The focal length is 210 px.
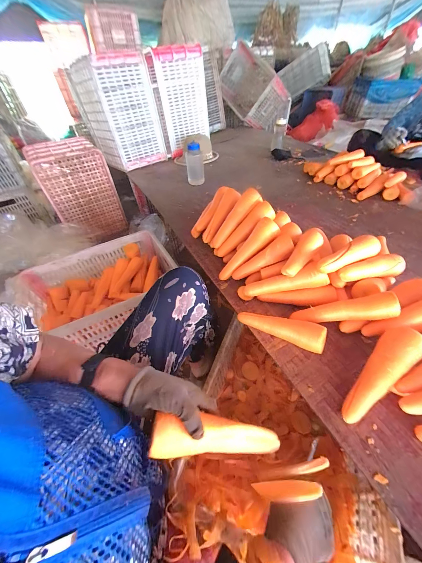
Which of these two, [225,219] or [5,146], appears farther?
[5,146]

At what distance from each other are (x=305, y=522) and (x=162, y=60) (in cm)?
169.9

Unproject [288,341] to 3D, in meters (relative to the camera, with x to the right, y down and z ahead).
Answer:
(0.166, 0.128, 0.459)

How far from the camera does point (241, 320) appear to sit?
507 millimetres

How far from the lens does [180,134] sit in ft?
4.76

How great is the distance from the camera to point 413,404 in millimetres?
341

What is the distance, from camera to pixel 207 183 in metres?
1.05

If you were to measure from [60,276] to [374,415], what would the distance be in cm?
103.2

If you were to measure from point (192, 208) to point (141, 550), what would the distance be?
0.88 metres

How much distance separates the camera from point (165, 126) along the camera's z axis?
1.42m

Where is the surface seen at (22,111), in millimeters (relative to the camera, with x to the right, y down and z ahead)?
(-1388, -1250, 1571)

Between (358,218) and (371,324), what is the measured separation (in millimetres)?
515

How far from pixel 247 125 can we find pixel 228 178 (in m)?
1.06

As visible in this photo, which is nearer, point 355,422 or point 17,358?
point 17,358

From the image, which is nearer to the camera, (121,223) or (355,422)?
(355,422)

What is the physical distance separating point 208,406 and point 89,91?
1.43m

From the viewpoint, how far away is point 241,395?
1.981 feet

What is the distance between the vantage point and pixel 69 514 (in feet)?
0.64

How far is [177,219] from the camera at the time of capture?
92.4cm

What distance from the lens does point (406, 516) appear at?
0.29m

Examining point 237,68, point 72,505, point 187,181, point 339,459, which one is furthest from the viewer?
point 237,68

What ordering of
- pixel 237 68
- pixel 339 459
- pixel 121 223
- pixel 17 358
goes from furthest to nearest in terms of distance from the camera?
pixel 237 68 > pixel 121 223 > pixel 339 459 > pixel 17 358

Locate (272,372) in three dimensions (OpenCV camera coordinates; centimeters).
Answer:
(18.2, 26.9, 63.2)
